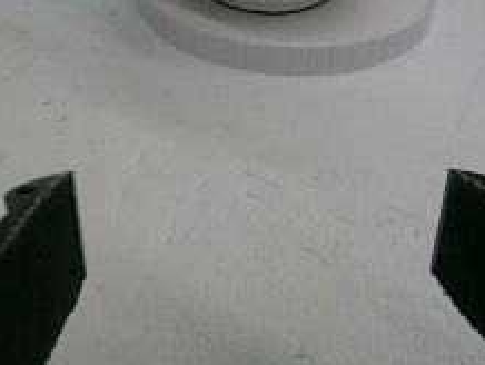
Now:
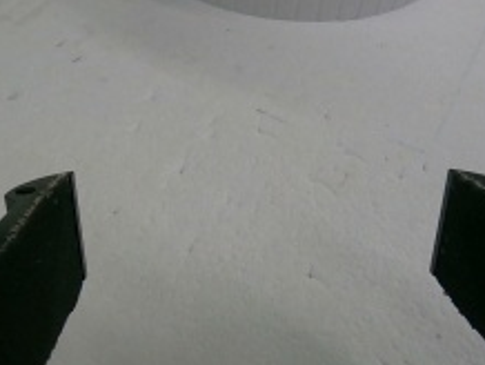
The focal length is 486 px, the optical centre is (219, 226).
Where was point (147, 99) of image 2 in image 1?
[135, 161]
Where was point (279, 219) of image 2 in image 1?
[268, 294]
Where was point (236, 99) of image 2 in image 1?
[225, 161]
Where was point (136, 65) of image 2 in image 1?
[124, 125]
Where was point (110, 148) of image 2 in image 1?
[95, 216]
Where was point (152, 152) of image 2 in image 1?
[139, 221]
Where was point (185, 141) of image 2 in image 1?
[173, 208]
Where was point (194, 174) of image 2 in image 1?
[182, 245]
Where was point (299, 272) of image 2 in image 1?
[289, 354]
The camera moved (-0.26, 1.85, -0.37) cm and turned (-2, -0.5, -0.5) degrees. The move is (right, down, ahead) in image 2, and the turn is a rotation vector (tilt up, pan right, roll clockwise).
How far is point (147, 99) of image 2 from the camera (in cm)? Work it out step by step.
Same point in image 1: (135, 161)
Lens distortion: small
With the camera's turn undone = (135, 161) rotated by (2, 0.5, 0.5) degrees = (140, 143)
Shift in y = 143 − 99 = 44 px
Pixels from centre = 143 − 226 = -83 px
Depth = (focal length × move down − pixels from centre × move ahead) / shift = (486 × 1.85 − (-83) × (-0.37)) / 44 = (899.1 − 30.71) / 44 = 868.39 / 44 = 19.7 cm
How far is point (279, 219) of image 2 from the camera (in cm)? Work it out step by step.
Same point in image 1: (268, 294)
Lens distortion: small
With the camera's turn undone = (268, 294) rotated by (2, 0.5, 0.5) degrees = (272, 277)
Shift in y = 277 − 219 = 58 px
Pixels from centre = 277 − 226 = 51 px
Depth = (focal length × move down − pixels from centre × move ahead) / shift = (486 × 1.85 − 51 × (-0.37)) / 58 = (899.1 − (-18.87)) / 58 = 917.97 / 58 = 15.8 cm
